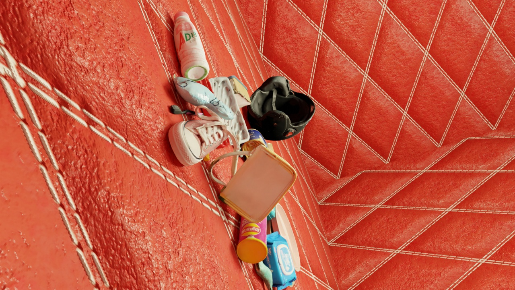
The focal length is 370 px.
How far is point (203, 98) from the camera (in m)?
0.813
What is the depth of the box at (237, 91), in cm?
117.0
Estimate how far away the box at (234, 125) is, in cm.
101.2
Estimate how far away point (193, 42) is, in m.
0.891
